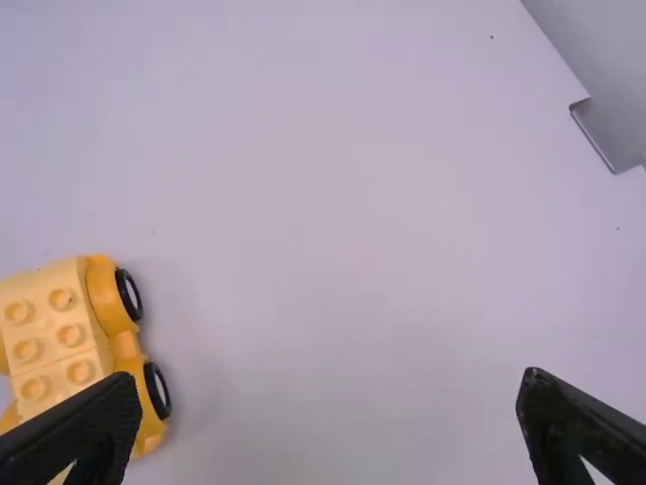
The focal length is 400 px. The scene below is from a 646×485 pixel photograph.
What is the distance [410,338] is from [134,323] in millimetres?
145

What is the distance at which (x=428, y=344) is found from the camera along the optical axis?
0.227 m

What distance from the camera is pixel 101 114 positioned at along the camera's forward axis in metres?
0.237

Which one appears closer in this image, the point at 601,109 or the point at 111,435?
the point at 111,435

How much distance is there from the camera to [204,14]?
27.6cm

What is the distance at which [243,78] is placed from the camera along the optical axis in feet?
0.865

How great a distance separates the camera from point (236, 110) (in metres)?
0.255

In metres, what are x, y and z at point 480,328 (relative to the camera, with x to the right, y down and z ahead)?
(0.093, 0.049, 0.236)

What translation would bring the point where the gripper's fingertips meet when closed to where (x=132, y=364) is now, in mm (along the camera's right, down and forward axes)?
(-85, 17, 79)

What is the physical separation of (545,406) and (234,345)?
0.158m

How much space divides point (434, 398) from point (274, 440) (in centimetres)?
8.9

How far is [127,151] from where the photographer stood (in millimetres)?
233

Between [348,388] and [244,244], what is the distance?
0.322 ft

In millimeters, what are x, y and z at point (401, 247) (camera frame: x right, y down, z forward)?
(47, 0, 244)

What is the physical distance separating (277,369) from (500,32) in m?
0.318

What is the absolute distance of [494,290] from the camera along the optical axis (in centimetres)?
24.5

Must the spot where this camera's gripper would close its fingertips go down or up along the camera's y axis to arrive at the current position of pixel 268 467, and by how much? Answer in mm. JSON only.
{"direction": "down", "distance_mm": 73}

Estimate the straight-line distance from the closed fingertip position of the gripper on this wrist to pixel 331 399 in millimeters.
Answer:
122

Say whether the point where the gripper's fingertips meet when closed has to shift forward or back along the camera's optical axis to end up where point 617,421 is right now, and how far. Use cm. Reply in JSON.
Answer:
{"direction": "back", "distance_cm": 2.9}

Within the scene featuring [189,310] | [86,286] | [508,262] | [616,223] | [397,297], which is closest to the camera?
[86,286]

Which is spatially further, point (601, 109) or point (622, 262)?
point (601, 109)

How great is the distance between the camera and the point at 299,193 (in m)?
0.243

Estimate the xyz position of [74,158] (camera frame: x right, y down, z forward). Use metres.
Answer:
(-0.144, -0.051, 0.226)

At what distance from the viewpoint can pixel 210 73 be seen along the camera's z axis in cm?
26.1

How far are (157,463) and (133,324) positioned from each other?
0.218 feet

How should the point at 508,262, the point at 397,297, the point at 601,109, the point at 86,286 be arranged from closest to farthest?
the point at 86,286 → the point at 397,297 → the point at 508,262 → the point at 601,109

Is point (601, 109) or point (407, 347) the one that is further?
point (601, 109)
